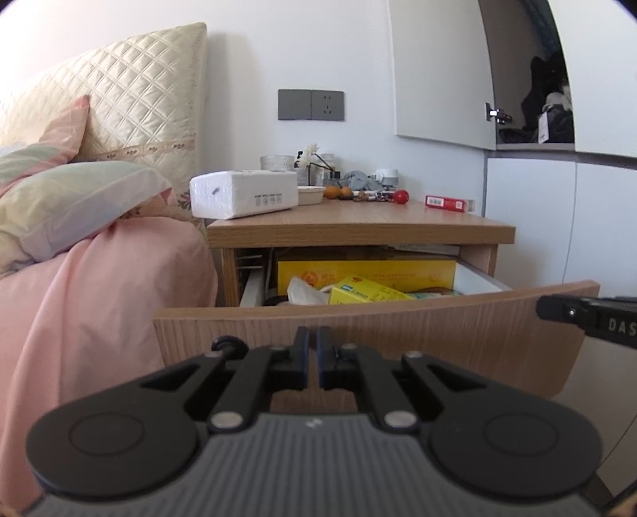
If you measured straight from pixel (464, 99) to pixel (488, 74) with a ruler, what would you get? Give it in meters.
0.160 m
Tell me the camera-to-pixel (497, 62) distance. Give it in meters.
0.668 m
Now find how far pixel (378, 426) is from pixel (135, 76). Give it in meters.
0.770 m
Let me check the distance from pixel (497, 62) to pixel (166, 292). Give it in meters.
1.125 m
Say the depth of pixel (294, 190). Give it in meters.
0.438 m
